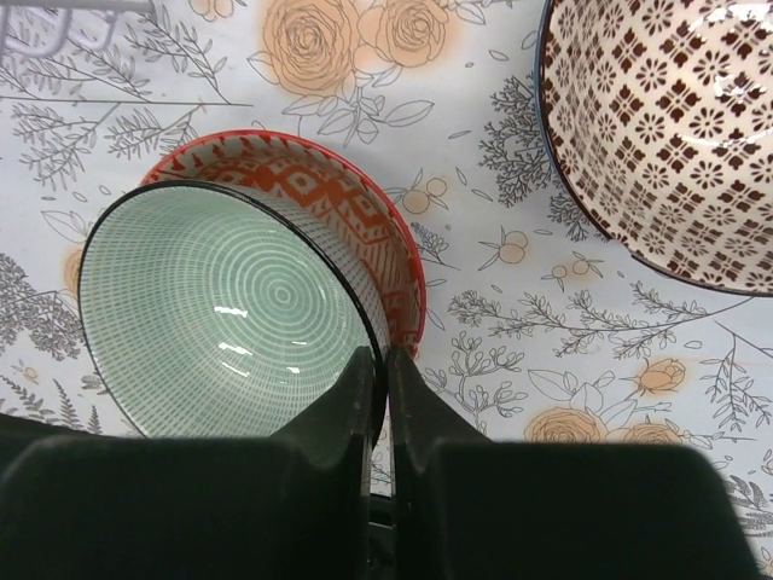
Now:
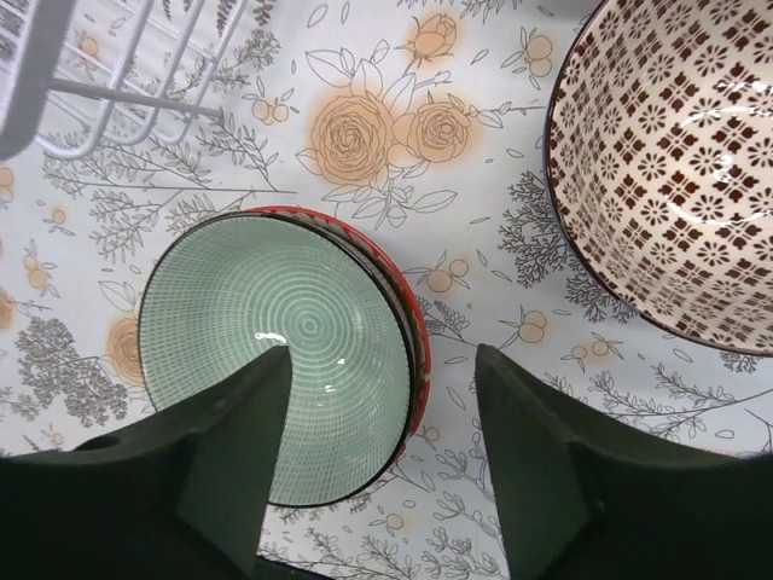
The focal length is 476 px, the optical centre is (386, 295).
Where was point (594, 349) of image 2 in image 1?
[575, 268]
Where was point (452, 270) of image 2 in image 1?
[429, 189]
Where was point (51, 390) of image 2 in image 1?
[13, 327]
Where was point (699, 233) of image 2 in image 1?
[695, 152]
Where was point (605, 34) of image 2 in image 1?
out of view
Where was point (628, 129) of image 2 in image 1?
[629, 31]
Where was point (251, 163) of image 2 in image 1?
[196, 70]
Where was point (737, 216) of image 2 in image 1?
[737, 132]
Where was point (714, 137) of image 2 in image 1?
[724, 38]
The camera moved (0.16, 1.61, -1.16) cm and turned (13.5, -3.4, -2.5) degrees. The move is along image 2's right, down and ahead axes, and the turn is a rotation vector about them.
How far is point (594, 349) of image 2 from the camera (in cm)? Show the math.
Same point in image 1: (575, 268)
Lens distortion: small
Corrected for the turn = (575, 268) rotated by (-13.5, 3.4, 2.5) degrees = (611, 391)
Disparity in y = 391 - 349 = 42 px
Pixels from centre = 391 - 295 = 96 px
Depth = (focal length * move down - pixels from centre * move ahead) / disparity = (476 * 1.61 - 96 * (-1.16)) / 42 = (766.36 - (-111.36)) / 42 = 877.72 / 42 = 20.9 cm
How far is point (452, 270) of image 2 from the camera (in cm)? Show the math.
Same point in image 1: (429, 189)
Lens distortion: small
Corrected for the turn = (429, 189) rotated by (-13.5, 3.4, 2.5) degrees = (459, 305)
Disparity in y = 305 - 270 = 35 px
Pixels from centre = 305 - 295 = 10 px
Depth = (focal length * move down - pixels from centre * move ahead) / disparity = (476 * 1.61 - 10 * (-1.16)) / 35 = (766.36 - (-11.6)) / 35 = 777.96 / 35 = 22.2 cm
